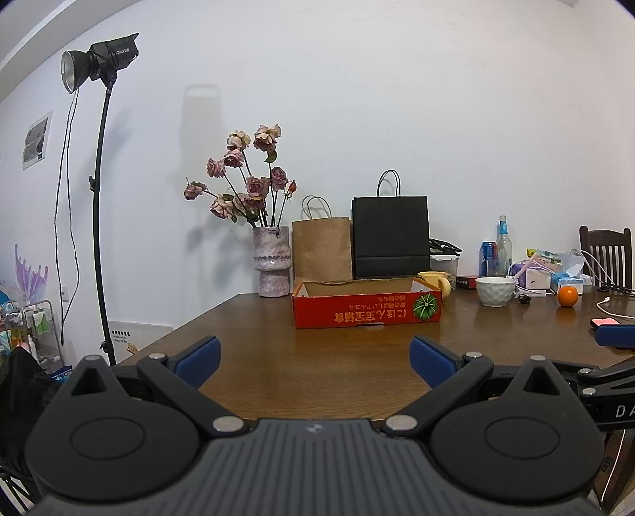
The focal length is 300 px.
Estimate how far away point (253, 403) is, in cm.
32.2
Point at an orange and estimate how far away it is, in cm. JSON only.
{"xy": [567, 294], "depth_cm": 56.5}
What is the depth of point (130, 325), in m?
1.168
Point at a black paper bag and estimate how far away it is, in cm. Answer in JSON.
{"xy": [391, 232], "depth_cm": 93.6}
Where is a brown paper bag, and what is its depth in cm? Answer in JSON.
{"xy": [320, 242], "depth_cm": 100.8}
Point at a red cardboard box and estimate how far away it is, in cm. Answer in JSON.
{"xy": [400, 300], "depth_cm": 60.1}
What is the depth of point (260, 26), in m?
1.005
